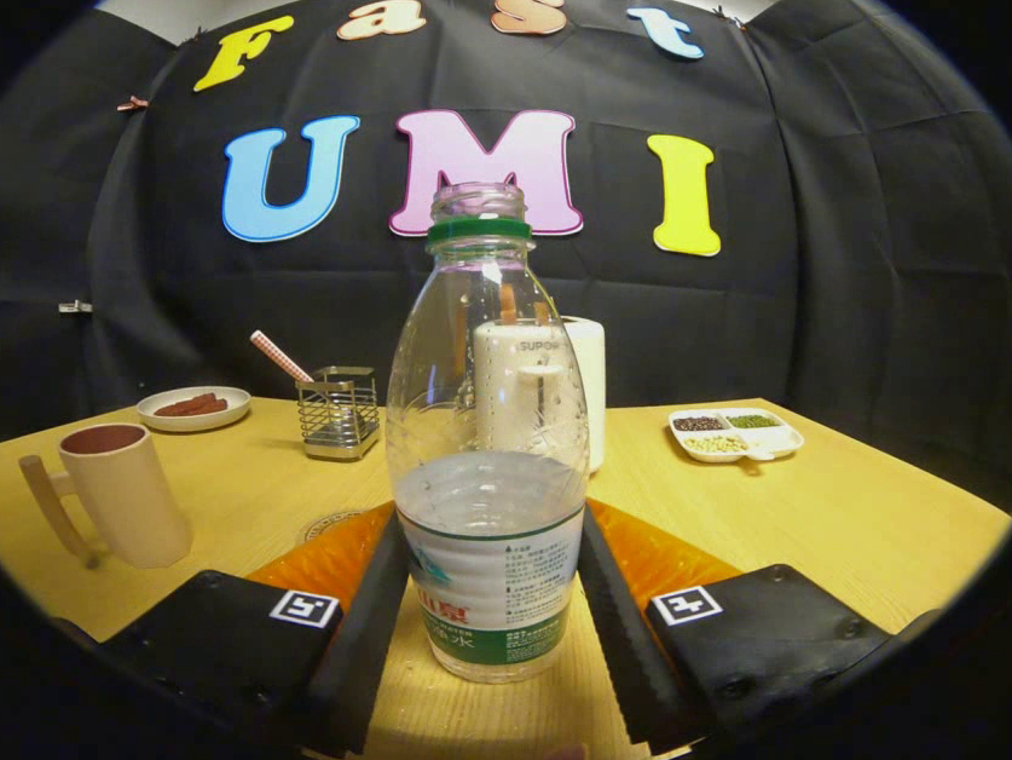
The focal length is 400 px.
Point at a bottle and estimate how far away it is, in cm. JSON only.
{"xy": [487, 402], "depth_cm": 10.5}
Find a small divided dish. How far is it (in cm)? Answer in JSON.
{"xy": [718, 441], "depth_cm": 37.3}
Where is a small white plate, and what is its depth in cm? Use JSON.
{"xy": [171, 422], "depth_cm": 40.4}
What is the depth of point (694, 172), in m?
0.65
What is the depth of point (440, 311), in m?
0.11
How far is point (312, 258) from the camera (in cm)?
66.4
